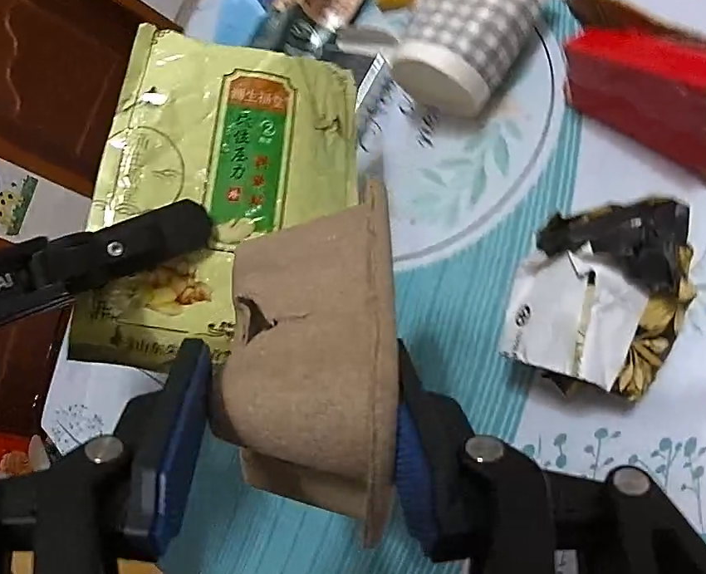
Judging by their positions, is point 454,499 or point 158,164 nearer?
point 454,499

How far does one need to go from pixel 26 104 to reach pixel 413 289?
86.44 inches

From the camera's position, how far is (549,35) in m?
0.241

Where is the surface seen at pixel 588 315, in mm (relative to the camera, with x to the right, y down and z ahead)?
(79, 11, 158)

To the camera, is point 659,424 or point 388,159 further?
point 388,159

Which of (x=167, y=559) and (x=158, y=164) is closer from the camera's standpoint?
(x=158, y=164)

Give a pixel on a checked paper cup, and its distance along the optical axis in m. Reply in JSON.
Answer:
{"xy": [472, 30], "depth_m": 0.219}

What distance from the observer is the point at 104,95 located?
2019 mm

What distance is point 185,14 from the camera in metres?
2.067

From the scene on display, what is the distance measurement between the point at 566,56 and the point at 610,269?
0.329 ft

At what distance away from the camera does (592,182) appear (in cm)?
21.2

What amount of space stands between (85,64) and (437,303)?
230.3 centimetres

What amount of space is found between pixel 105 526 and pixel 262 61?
0.606ft

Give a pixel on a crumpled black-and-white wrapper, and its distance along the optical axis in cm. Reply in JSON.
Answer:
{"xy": [606, 302], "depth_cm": 15.6}

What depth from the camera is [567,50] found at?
0.188m

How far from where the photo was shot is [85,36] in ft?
6.144

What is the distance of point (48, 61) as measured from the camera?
5.834ft

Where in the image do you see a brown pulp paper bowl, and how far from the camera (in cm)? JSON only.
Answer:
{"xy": [314, 354], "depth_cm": 11.0}

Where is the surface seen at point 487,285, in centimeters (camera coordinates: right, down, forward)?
(6.3, 0.0, 23.3)

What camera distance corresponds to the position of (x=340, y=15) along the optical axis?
0.331 metres
